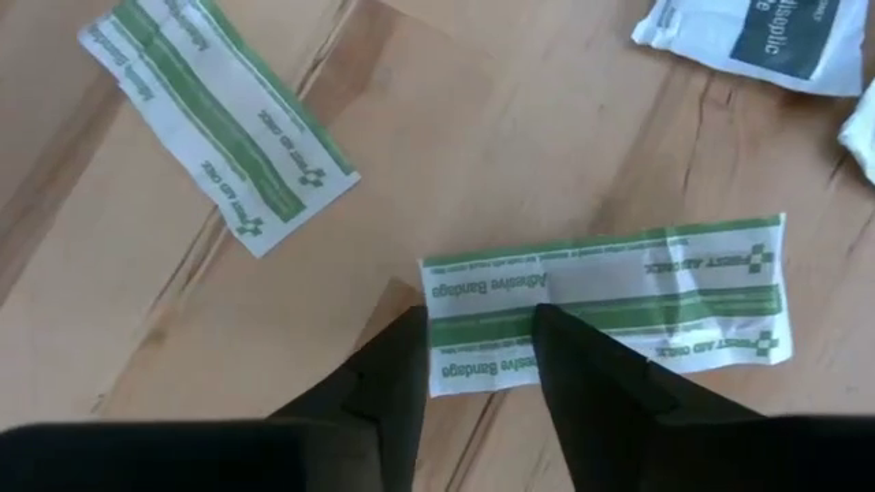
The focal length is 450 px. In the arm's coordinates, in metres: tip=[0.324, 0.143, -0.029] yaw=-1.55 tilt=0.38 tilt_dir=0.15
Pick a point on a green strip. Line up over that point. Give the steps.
Green strip: at (156, 40)
Where the gripper would land: (487, 322)
Offset right in the picture ~ -0.069 m
Offset up in the picture ~ 0.061 m
Picture right, in the arm's axes = (cos(yaw), sin(yaw)) = (cos(-1.55), sin(-1.55)) = (0.021, -1.000)
Picture up, in the arm's axes = (-sin(yaw), cos(yaw)) = (1.000, 0.021)
Move = offset right * picture right + offset up * picture up = -0.069 * (0.021, -1.000) + 0.061 * (1.000, 0.021) = (0.060, 0.070) m
Target = tip + move = (0.324, 0.143) + (0.060, 0.070) = (0.384, 0.213) m
Length of the move = sqrt(0.060**2 + 0.070**2) = 0.092 m
Lined up before moving (within 0.02 m)? 0.092 >= 0.02, so no
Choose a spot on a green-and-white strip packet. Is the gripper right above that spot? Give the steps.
Green-and-white strip packet: at (643, 275)
Where the gripper would land: (487, 322)
Offset right in the picture ~ 0.029 m
Offset up in the picture ~ 0.012 m
Picture right, in the arm's axes = (cos(yaw), sin(yaw)) = (cos(-1.55), sin(-1.55)) = (0.021, -1.000)
Picture up, in the arm's axes = (-sin(yaw), cos(yaw)) = (1.000, 0.021)
Move = offset right * picture right + offset up * picture up = 0.029 * (0.021, -1.000) + 0.012 * (1.000, 0.021) = (0.013, -0.029) m
Target = tip + move = (0.324, 0.143) + (0.013, -0.029) = (0.337, 0.114) m
Length of the move = sqrt(0.013**2 + (-0.029)**2) = 0.032 m
Lined up (within 0.02 m)? 0.032 >= 0.02, so no
